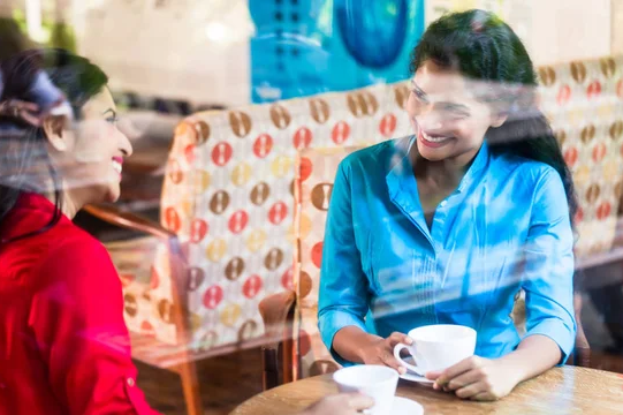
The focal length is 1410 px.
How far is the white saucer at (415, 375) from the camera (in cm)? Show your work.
Endpoints: (400, 374), (433, 382)
Actual size ≈ 5.3 cm
Size in pixels = √((433 − 400)² + (382 − 374)²) = 34 px
Distance from the camera = focal length × actual size / size in pixels = 1410 × 5.3 / 34 = 219.8 cm
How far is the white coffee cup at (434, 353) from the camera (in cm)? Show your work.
Endpoints: (393, 355), (476, 333)
Actual size ≈ 13.3 cm
Size in pixels = √((476 − 393)² + (355 − 333)²) = 86 px
Distance from the camera = focal length × actual size / size in pixels = 1410 × 13.3 / 86 = 218.1 cm
